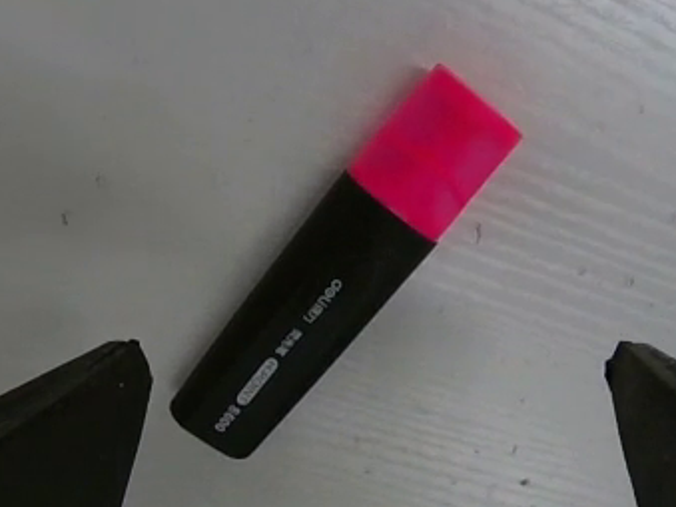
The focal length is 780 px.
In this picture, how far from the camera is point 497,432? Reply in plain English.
Measured from the camera, point 497,432 is 20.6 cm away.
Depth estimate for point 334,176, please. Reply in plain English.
From the lens, point 334,176 is about 18.7 cm away.
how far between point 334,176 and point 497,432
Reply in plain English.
The real-world distance between point 334,176 and point 497,432 is approximately 8.1 cm.
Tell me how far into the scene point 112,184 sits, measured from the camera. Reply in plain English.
Looking through the camera, point 112,184 is about 18.5 cm away.
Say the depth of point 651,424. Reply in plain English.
Point 651,424 sits 12.5 cm from the camera.
